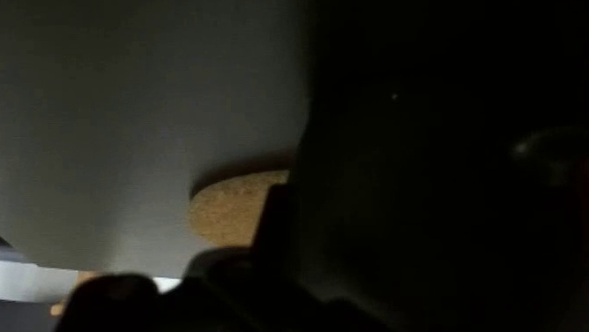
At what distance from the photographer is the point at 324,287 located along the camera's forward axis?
16.7 cm

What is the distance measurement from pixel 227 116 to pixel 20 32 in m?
0.068

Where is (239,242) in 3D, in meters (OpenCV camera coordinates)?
(-0.031, 0.044, 0.376)

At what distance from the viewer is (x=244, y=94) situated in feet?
0.670

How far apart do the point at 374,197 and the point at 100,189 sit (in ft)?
0.648

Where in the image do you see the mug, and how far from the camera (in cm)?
(432, 228), 15.7 cm

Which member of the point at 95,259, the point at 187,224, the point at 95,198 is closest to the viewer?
the point at 95,198

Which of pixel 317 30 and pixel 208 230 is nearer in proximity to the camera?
pixel 317 30

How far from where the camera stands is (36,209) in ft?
1.242

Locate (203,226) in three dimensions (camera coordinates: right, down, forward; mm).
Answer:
(-47, 32, 346)

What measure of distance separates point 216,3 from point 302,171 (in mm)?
56

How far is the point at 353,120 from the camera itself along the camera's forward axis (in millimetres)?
181

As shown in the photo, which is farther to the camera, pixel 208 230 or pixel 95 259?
pixel 95 259

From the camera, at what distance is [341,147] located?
0.179 m

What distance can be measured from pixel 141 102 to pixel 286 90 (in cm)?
5.1

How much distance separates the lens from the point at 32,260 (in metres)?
0.545

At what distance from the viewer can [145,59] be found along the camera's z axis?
7.35 inches

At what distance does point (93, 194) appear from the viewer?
0.335m
